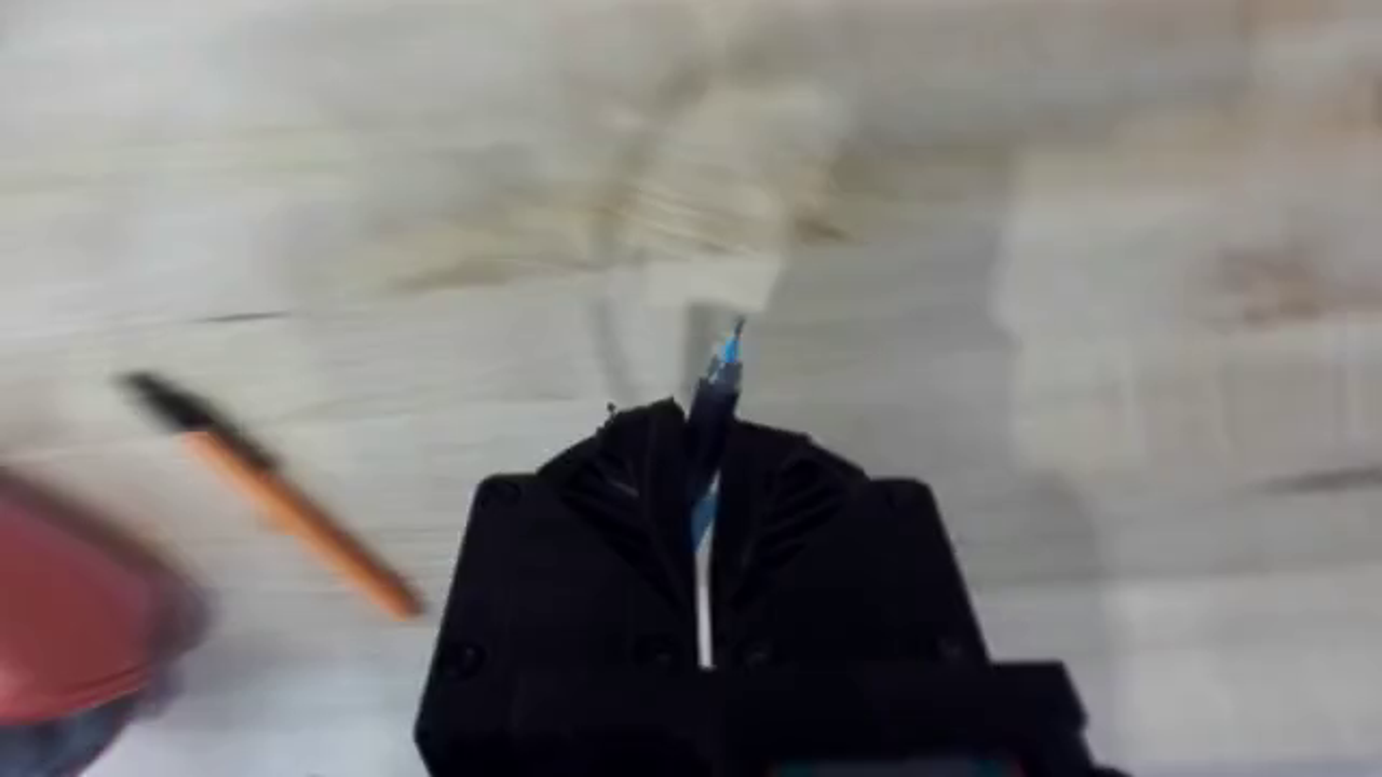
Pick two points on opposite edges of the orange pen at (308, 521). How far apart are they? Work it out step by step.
Actual size ≈ 14.6 cm
Edge pixels: (134, 373), (415, 612)
Size in pixels = sqrt((415 - 134)^2 + (612 - 373)^2) = 369 px
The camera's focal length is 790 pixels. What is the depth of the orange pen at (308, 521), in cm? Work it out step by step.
Depth = focal length * actual size / size in pixels = 790 * 14.6 / 369 = 31.3 cm
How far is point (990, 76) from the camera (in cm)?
26.0
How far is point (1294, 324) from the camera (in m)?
0.270
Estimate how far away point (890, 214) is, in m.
0.273
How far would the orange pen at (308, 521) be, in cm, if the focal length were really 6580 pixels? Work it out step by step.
Depth = focal length * actual size / size in pixels = 6580 * 14.6 / 369 = 260.3 cm
